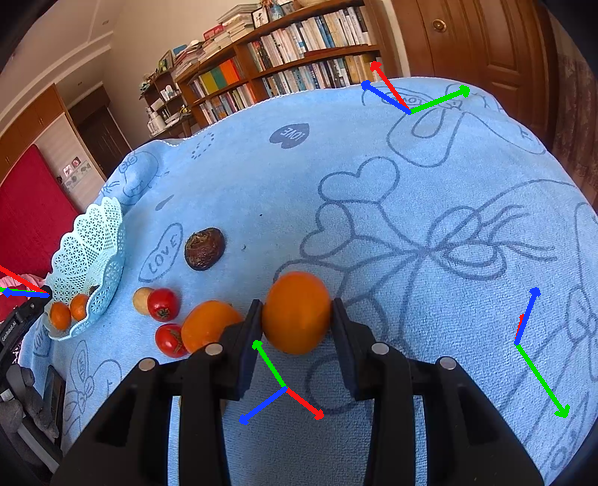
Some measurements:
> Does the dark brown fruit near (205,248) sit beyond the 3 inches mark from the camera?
yes
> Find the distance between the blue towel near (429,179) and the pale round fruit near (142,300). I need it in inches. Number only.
10.7
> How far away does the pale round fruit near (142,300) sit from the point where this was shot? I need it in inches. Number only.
6.6
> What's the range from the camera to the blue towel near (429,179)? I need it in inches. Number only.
6.7
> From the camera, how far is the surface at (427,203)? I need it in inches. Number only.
6.1
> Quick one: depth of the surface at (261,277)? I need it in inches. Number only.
6.5
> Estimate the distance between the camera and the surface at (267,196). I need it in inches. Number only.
8.8
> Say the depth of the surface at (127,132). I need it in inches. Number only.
135.3
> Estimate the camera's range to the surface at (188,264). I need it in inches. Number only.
7.3
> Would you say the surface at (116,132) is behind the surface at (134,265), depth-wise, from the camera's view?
yes
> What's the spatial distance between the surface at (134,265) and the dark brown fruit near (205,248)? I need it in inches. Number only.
5.4
